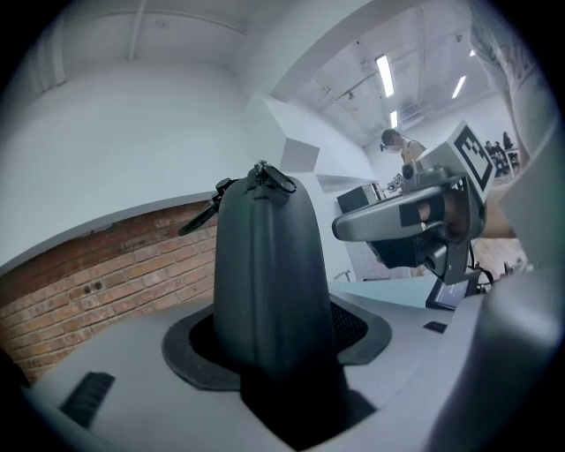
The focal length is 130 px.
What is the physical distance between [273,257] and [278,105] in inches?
48.06

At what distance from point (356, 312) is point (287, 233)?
0.194ft

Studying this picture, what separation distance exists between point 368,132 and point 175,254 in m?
4.018

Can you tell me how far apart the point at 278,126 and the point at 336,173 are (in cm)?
82.7

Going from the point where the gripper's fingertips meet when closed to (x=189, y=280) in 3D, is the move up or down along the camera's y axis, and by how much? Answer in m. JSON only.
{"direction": "down", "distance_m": 0.208}

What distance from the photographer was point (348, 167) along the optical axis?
5.023 feet

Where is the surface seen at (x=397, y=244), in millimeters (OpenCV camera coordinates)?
(131, 23, 120)

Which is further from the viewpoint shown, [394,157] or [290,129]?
[394,157]

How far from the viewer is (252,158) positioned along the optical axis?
82.6 cm

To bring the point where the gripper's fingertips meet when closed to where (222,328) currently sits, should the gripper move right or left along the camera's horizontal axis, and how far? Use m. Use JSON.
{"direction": "left", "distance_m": 0.039}

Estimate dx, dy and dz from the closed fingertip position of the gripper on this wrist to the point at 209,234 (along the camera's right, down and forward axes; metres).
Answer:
(-0.377, 0.001, 0.537)

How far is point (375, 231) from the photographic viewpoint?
10.0cm

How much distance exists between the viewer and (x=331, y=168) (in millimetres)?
1248

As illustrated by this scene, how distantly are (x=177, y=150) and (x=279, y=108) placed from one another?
78.3 cm

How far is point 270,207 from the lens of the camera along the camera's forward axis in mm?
68

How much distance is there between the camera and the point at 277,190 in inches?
2.98

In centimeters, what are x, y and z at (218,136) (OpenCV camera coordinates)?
(-39.2, -55.6, 71.1)

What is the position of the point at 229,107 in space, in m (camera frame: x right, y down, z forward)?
(-0.420, -0.956, 0.843)

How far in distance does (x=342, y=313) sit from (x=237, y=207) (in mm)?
88

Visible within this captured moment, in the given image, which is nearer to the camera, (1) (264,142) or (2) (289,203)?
(2) (289,203)

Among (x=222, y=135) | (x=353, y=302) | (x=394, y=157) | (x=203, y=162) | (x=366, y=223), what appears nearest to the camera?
(x=353, y=302)

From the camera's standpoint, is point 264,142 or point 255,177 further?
point 264,142

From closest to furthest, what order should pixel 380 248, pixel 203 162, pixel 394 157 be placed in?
pixel 380 248
pixel 203 162
pixel 394 157

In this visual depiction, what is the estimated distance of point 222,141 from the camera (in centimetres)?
71.6

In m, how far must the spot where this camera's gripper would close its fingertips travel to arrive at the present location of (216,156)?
0.794

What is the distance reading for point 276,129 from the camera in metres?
0.737

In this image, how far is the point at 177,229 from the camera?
1.825 ft
